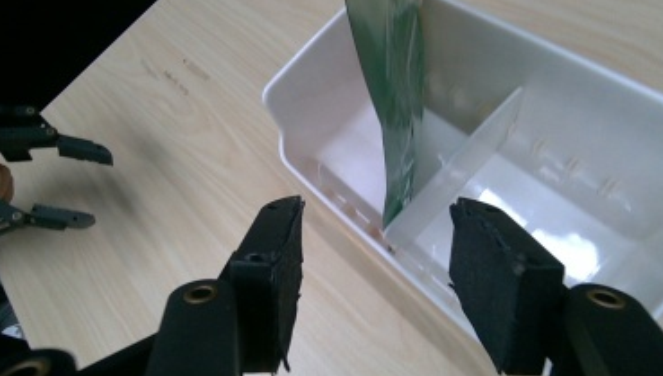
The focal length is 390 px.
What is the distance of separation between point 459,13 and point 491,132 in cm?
7.7

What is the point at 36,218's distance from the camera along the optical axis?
301 mm

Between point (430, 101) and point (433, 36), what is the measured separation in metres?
0.055

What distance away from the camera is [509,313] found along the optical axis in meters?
0.072

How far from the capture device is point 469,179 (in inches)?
11.33

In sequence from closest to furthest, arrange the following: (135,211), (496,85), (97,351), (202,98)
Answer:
(496,85), (97,351), (135,211), (202,98)

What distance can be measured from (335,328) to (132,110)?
32.7cm

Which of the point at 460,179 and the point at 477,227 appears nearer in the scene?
the point at 477,227

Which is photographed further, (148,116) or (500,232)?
(148,116)

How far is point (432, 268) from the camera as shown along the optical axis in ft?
0.885

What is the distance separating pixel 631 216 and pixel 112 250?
0.415m

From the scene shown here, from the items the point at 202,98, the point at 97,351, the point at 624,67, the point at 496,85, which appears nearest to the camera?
the point at 496,85

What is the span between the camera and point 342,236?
0.992ft

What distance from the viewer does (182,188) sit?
1.212ft

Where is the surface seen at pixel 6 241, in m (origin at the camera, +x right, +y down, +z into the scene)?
(-0.340, 0.057, 0.411)

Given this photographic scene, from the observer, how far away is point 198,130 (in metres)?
0.391

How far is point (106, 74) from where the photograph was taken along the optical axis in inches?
18.47

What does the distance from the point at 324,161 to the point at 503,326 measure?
0.264 metres

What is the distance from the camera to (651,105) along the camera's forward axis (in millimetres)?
189

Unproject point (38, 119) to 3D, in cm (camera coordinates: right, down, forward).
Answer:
(-24.0, -5.6, 32.4)

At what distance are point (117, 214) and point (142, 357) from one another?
1.190ft

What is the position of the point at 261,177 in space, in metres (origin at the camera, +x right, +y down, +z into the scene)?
(-0.061, -0.009, 0.346)

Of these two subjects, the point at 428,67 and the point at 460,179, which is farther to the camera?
the point at 428,67
